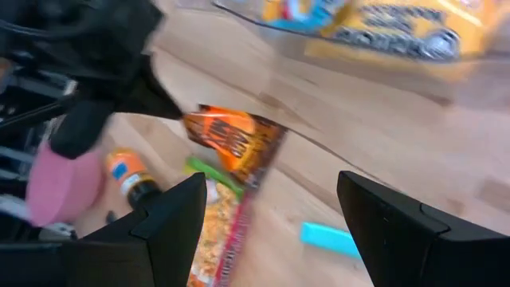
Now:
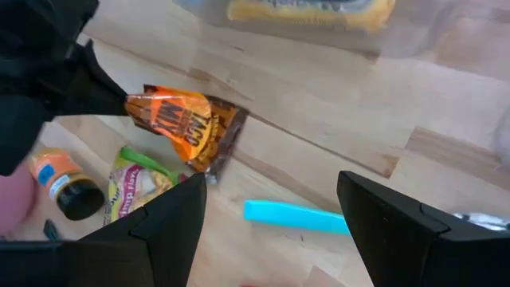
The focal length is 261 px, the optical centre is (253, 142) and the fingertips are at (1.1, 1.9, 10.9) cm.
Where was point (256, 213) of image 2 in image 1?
[311, 235]
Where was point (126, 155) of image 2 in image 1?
[193, 163]
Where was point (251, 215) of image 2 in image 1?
[306, 237]
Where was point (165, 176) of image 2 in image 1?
[229, 189]
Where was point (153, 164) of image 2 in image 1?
[218, 176]
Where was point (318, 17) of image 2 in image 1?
[395, 63]
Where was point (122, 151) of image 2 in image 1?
[189, 160]
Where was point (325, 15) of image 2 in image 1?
[403, 63]
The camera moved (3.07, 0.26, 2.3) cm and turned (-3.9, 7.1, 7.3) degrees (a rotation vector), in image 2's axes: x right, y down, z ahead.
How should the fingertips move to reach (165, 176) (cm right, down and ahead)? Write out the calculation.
In image 1: (229, 189)
Lens distortion: small
With the camera's turn undone = (229, 189) rotated by (3.9, -7.1, -7.3) degrees = (201, 176)
Parallax in x = 201 - 165 = 36 px
Pixels from centre = 201 - 253 = -52 px
Depth = (focal length * move right - pixels from centre * move ahead) / parallax = (261 * 3.07 - (-52) * 2.3) / 36 = (801.27 - (-119.6)) / 36 = 920.87 / 36 = 25.6 cm
Right of the camera = (x - centre x) * depth / focal length = (165 - 253) * 25.6 / 261 = -8.6 cm
Down from the camera = (y - centre y) * depth / focal length = (176 - 142) * 25.6 / 261 = 3.3 cm
Offset = (right, down, depth) - fingertips = (-8.6, 3.3, 25.6) - (1.1, 1.9, 10.9) = (-9.7, 1.4, 14.7) cm
Would the fingertips close on that exact spot? no
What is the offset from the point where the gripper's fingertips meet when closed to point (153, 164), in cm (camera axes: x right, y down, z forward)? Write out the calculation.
In image 1: (218, 176)
Lens distortion: small
With the camera's turn undone = (218, 176) rotated by (3.9, -7.1, -7.3) degrees = (188, 165)
Parallax in x = 188 - 153 = 35 px
Pixels from centre = 188 - 253 = -65 px
Depth = (focal length * move right - pixels from centre * move ahead) / parallax = (261 * 3.07 - (-65) * 2.3) / 35 = (801.27 - (-149.5)) / 35 = 950.77 / 35 = 27.2 cm
Right of the camera = (x - centre x) * depth / focal length = (153 - 253) * 27.2 / 261 = -10.4 cm
Down from the camera = (y - centre y) * depth / focal length = (164 - 142) * 27.2 / 261 = 2.3 cm
Offset = (right, down, depth) - fingertips = (-10.4, 2.3, 27.2) - (1.1, 1.9, 10.9) = (-11.5, 0.4, 16.3) cm
Would the fingertips close on that exact spot? no
